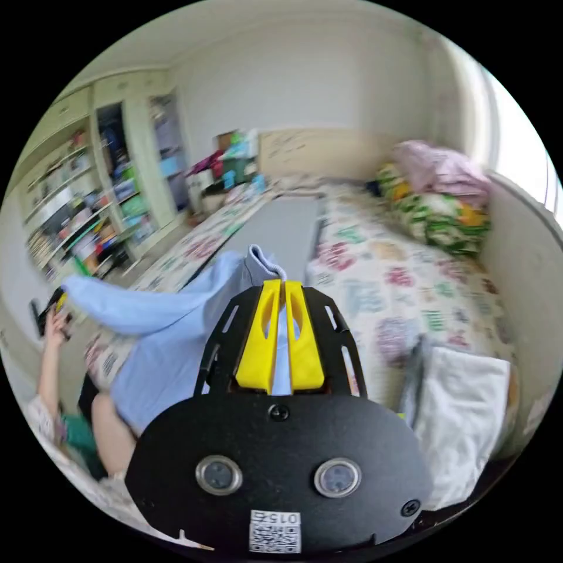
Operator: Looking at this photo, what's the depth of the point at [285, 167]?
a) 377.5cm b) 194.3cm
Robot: a
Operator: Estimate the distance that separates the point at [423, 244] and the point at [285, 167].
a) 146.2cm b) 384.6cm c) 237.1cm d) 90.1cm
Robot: b
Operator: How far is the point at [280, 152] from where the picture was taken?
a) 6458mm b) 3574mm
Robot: b
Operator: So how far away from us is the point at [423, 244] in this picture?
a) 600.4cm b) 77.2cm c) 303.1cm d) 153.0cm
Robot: d
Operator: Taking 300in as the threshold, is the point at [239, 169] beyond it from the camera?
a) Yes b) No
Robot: b
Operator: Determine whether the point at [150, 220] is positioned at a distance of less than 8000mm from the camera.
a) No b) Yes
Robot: b
